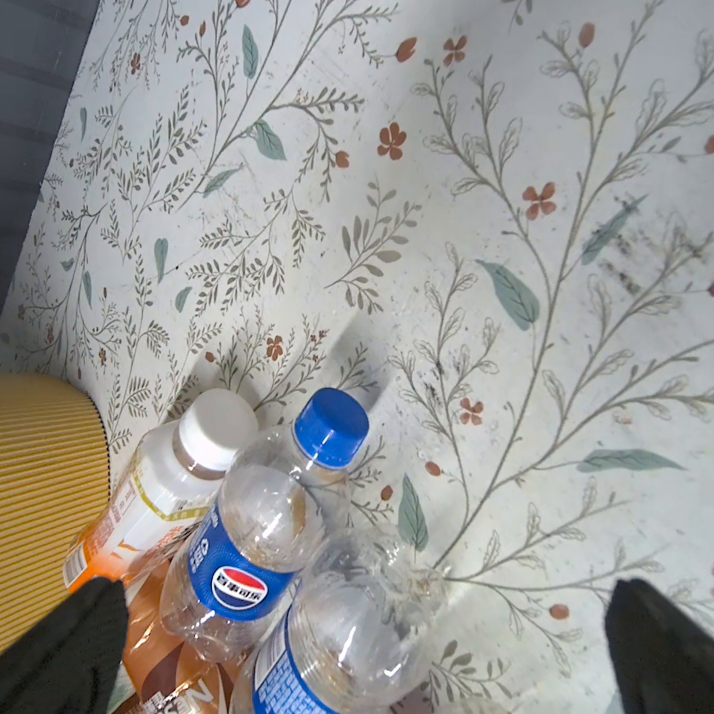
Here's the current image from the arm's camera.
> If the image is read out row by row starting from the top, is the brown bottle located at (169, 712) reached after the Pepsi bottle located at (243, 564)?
yes
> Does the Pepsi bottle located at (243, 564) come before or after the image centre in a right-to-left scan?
after
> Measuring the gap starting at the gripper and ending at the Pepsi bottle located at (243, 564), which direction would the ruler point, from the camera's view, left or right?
left
